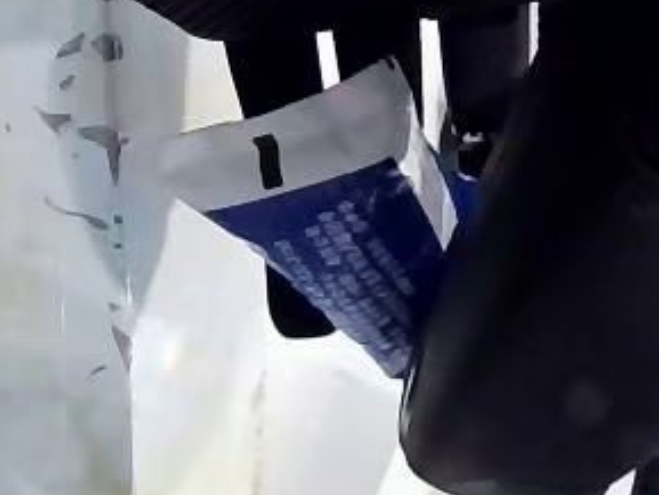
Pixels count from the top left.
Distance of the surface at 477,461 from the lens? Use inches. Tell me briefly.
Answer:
3.2 inches.
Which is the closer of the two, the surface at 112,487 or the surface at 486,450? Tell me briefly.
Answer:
Looks like the surface at 486,450.
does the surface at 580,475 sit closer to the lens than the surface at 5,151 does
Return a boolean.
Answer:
True
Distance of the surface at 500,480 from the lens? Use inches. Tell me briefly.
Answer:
3.2 inches.
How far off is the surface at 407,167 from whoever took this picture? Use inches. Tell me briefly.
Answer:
Close to 3.4 inches.
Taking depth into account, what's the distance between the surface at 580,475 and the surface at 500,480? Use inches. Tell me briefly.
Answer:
Straight line: 0.4 inches.
